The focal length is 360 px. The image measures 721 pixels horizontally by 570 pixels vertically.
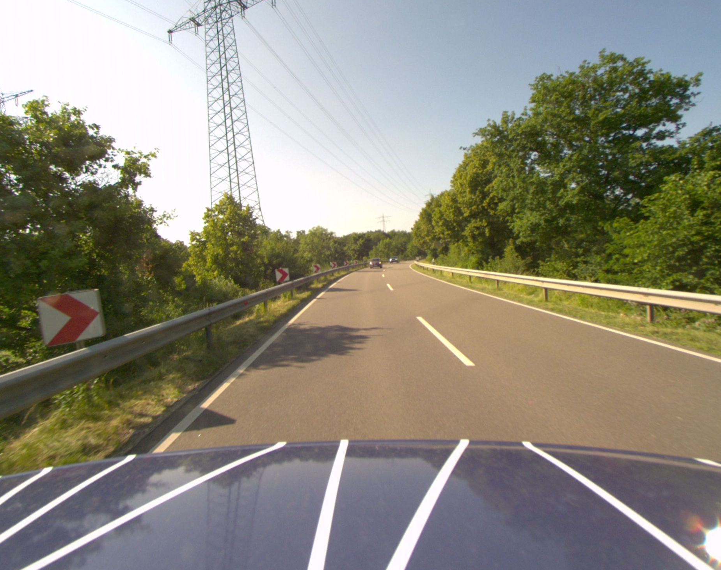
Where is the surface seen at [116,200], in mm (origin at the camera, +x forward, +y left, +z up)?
(7060, 5114, 1766)

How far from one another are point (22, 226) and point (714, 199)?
50.3 ft

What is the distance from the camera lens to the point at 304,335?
7845 millimetres

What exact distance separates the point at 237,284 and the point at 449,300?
10727mm

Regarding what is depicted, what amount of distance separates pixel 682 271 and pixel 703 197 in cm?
205

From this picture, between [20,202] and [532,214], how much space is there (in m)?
14.7

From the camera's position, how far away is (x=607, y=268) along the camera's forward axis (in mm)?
13363

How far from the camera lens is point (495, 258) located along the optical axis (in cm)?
2647

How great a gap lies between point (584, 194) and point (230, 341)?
1313 centimetres

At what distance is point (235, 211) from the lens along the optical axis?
18.1 m

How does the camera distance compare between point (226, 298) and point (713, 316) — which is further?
point (226, 298)

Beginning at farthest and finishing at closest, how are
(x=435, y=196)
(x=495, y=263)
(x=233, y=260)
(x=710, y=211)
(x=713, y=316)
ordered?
(x=435, y=196)
(x=495, y=263)
(x=233, y=260)
(x=710, y=211)
(x=713, y=316)

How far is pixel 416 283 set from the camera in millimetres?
22038

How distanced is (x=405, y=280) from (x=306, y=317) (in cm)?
1536

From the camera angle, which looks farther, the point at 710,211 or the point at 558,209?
the point at 558,209

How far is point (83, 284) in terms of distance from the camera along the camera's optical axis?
24.9 ft

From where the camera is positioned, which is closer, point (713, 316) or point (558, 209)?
point (713, 316)

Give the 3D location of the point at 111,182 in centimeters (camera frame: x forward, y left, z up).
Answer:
(815, 603, 246)

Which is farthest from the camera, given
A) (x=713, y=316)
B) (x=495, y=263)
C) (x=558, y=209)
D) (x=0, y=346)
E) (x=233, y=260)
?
(x=495, y=263)

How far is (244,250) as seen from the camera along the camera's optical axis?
1752 cm

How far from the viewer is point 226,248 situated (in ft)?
59.1

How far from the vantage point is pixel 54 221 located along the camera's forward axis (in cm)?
637

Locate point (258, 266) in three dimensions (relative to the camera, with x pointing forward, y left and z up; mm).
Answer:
(21235, 6263, 1172)
